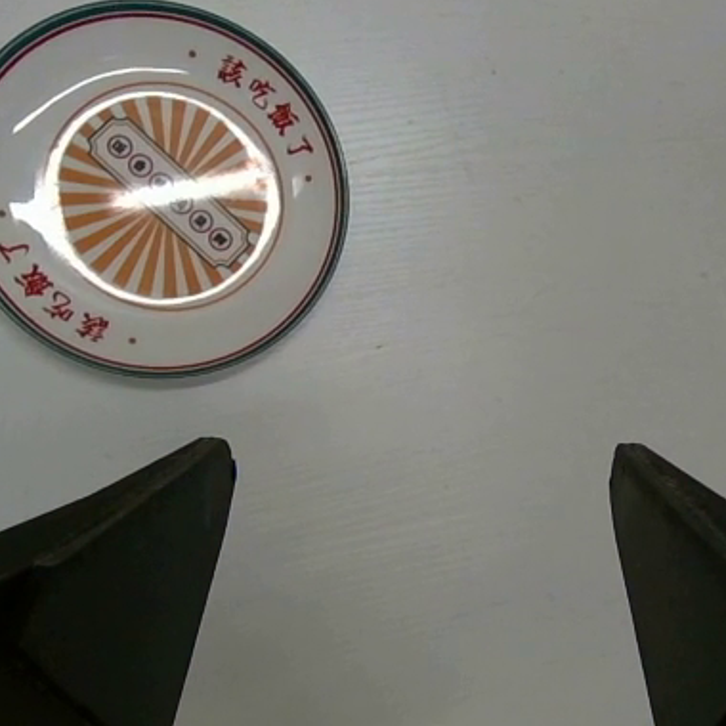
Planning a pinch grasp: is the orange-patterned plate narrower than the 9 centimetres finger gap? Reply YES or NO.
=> NO
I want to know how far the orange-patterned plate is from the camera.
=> 36.5 centimetres
